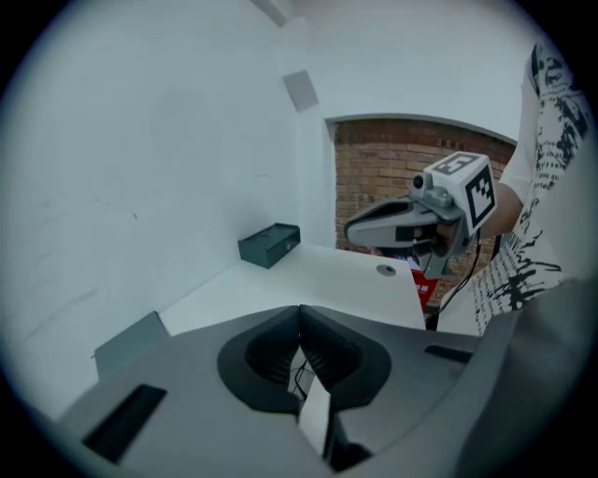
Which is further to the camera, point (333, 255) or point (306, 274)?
point (333, 255)

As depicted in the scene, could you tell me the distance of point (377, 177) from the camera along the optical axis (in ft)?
2.892

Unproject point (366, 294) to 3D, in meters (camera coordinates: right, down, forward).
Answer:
(0.188, 0.156, 0.354)

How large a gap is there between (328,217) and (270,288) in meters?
0.781

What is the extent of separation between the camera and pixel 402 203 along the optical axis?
16.2 centimetres

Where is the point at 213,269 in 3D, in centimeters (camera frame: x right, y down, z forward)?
(-29.5, 10.7, 43.9)

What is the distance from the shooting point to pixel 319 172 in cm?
83.9

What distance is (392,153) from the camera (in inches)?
30.39

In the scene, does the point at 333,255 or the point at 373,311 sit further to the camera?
the point at 333,255

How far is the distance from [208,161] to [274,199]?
357 mm

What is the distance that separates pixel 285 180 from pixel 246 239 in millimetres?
405

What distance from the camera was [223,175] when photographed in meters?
0.423

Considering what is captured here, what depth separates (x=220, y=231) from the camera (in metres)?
0.448

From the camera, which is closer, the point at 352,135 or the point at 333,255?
the point at 333,255

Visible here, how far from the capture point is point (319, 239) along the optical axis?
1.022 m

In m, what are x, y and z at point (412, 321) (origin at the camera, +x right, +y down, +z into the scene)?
(0.266, 0.196, 0.250)

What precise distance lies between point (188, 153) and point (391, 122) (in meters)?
1.143

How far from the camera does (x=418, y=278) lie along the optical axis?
34.92 inches

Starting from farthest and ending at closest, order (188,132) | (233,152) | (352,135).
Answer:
(352,135)
(233,152)
(188,132)

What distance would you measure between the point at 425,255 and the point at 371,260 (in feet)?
1.241

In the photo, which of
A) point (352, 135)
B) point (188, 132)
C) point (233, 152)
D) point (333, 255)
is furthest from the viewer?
point (352, 135)

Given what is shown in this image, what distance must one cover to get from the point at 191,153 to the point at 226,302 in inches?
17.25

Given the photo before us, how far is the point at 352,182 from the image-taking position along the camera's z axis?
0.971m
